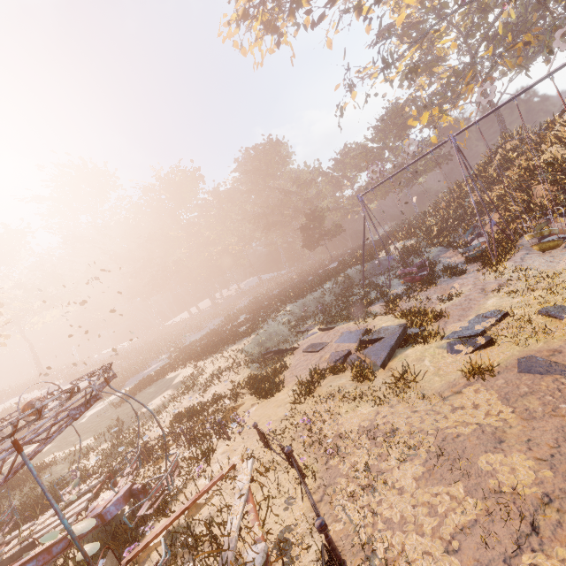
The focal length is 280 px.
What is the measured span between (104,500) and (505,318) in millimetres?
12509

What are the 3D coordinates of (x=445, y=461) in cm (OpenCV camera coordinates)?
(272, 299, 474)

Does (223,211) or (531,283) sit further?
(223,211)

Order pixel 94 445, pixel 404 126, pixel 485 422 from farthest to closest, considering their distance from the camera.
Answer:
pixel 404 126 → pixel 94 445 → pixel 485 422

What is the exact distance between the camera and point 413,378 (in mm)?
7652

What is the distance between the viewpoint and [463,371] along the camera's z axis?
666 centimetres

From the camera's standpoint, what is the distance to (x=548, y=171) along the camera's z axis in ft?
53.6

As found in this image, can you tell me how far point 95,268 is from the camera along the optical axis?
53.5m

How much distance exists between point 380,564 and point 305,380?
6645 mm

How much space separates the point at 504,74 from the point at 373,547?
56.1 m

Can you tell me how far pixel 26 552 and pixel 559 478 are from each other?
36.3 ft

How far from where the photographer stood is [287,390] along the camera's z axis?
10.4 metres

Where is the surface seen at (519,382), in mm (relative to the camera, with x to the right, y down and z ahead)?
(4976, 2093, 5953)

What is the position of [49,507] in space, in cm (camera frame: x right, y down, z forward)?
(-818, 784, 989)

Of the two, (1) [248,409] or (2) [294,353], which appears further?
(2) [294,353]

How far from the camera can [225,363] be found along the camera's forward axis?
56.3 feet

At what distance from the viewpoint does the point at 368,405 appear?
7273 millimetres

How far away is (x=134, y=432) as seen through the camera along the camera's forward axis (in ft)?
43.4

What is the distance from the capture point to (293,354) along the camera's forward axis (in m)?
14.9

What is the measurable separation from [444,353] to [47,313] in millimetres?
66814

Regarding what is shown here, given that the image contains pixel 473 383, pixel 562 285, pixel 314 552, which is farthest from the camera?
pixel 562 285

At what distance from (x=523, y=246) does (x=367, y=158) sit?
4525 centimetres

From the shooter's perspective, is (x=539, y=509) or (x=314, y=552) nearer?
(x=539, y=509)
